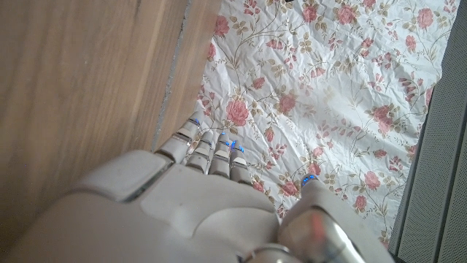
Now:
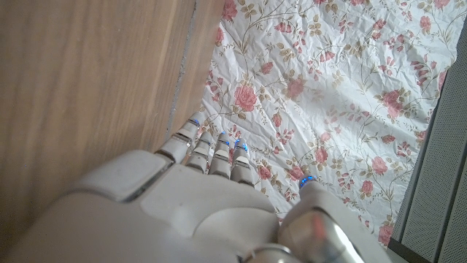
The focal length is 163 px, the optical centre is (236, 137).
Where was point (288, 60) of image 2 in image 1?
[279, 75]
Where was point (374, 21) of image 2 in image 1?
[362, 39]
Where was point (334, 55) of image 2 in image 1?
[324, 71]
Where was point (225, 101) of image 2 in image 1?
[216, 115]
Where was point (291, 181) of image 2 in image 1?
[284, 197]
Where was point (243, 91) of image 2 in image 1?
[235, 106]
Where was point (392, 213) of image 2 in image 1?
[386, 229]
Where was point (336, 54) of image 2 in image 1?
[326, 70]
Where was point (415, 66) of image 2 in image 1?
[403, 83]
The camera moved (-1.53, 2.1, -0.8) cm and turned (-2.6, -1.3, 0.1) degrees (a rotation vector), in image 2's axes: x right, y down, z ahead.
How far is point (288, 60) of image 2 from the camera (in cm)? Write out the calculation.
In image 1: (279, 75)
Lens distortion: small, but non-square pixels can throw off triangulation
Estimated depth ≈ 54.3 cm
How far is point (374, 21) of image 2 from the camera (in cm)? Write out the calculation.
In image 1: (362, 39)
Lens distortion: small, but non-square pixels can throw off triangulation
Estimated depth ≈ 53.3 cm
